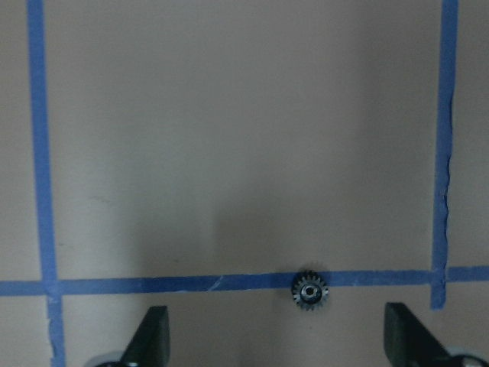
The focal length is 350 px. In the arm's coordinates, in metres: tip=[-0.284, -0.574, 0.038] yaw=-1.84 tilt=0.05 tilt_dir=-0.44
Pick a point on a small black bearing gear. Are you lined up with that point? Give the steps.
Small black bearing gear: pixel (309, 290)
Spot straight below the gripper: (266, 271)
Offset right in the picture ≈ 0.026 m
Offset up in the picture ≈ -0.012 m
Picture right, in the arm's axes = (cos(yaw), sin(yaw)) = (cos(-1.84), sin(-1.84)) = (-0.266, -0.964)
Picture up, in the arm's axes = (-sin(yaw), cos(yaw)) = (0.964, -0.266)
Move = offset right * picture right + offset up * picture up = 0.026 * (-0.266, -0.964) + (-0.012) * (0.964, -0.266) = (-0.018, -0.022) m
Target = tip + move = (-0.284, -0.574) + (-0.018, -0.022) = (-0.302, -0.596) m
Length of the move = sqrt((-0.018)^2 + (-0.022)^2) = 0.028 m
Lined up (within 0.02 m)? 0.028 >= 0.02, so no
